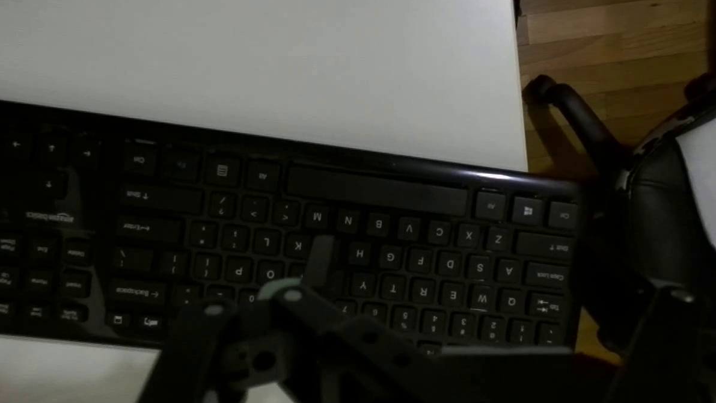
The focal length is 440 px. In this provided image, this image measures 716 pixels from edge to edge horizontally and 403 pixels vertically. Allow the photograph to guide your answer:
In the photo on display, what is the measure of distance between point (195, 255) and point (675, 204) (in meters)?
0.607

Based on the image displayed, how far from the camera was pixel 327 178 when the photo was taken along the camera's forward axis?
266 mm

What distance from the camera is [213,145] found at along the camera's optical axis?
26.5cm

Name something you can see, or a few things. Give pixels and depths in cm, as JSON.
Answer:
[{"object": "smooth desktop", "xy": [269, 55], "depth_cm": 27.3}, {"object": "floor", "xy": [605, 49], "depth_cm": 100.1}]

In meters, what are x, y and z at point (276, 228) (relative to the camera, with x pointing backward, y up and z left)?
(-0.269, -0.016, 0.050)

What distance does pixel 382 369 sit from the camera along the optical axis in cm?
8.1

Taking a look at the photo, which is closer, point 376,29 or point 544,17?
point 376,29

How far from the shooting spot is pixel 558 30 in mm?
995

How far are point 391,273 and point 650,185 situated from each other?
0.483m

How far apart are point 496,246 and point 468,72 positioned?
111 mm

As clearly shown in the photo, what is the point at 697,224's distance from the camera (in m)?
0.577

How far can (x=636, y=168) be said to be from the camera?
58.0 cm

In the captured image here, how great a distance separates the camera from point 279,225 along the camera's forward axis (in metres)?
0.267

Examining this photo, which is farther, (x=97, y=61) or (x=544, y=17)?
(x=544, y=17)

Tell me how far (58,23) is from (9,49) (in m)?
0.033

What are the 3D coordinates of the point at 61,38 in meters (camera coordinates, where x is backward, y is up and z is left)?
(-0.267, 0.097, 0.176)

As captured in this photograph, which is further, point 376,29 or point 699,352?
point 376,29

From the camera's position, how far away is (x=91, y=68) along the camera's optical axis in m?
0.270
